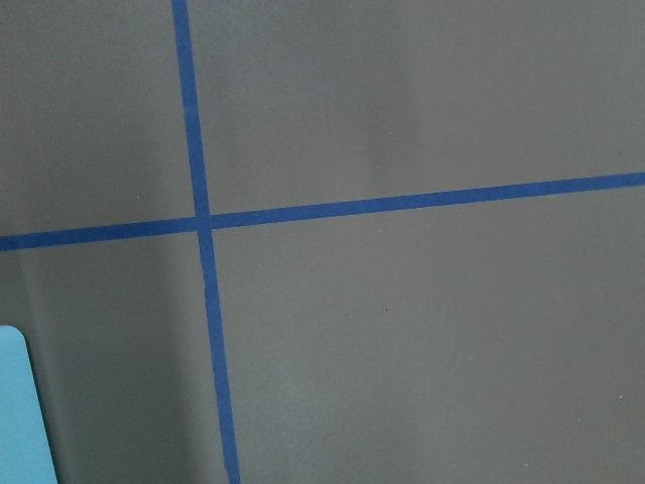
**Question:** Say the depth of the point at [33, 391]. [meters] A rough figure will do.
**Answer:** Roughly 0.32 meters from the viewpoint.

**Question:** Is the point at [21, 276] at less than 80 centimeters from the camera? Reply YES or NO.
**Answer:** YES.

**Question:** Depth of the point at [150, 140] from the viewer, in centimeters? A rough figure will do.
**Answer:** 32 centimeters.

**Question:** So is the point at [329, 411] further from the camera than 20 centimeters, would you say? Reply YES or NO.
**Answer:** YES.

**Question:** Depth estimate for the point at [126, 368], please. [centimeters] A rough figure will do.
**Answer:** Estimated at 33 centimeters.

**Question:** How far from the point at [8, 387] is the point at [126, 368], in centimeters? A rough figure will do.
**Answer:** Best guess: 8 centimeters.

